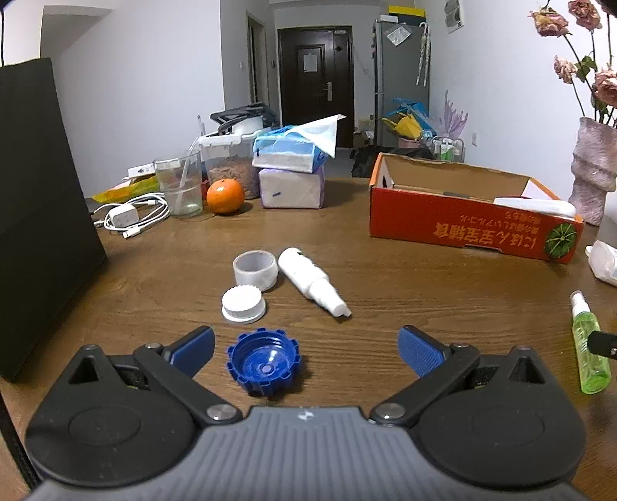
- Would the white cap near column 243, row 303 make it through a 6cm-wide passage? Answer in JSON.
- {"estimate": true}
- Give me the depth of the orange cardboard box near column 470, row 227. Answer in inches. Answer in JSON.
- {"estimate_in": 13.0}
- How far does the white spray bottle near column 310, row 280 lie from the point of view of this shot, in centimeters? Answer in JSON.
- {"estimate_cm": 26.9}
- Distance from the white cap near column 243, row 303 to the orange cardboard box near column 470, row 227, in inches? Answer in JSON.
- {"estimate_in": 11.4}
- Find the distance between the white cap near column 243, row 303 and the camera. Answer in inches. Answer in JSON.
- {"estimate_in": 10.1}
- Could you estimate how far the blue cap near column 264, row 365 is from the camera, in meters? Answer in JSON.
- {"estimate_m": 0.206}
